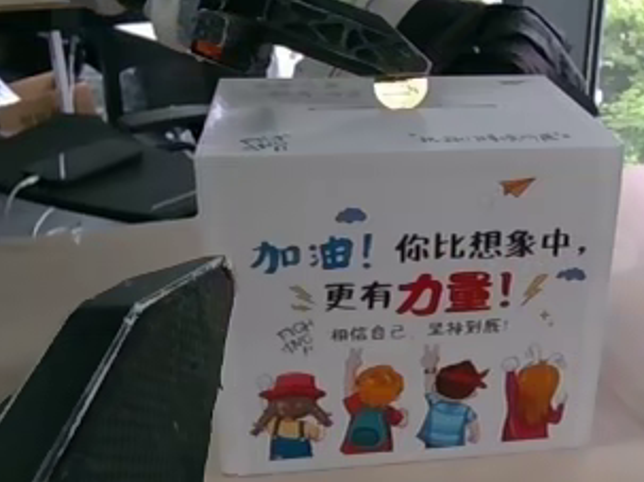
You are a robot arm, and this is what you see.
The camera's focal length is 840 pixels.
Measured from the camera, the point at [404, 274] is 0.33 m away.
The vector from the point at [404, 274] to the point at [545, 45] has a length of 0.56 m.
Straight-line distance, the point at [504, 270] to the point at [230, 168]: 0.12 m.
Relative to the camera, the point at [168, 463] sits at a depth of 0.08 m.
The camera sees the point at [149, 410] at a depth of 0.08 m.
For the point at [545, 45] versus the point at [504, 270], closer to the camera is the point at [504, 270].
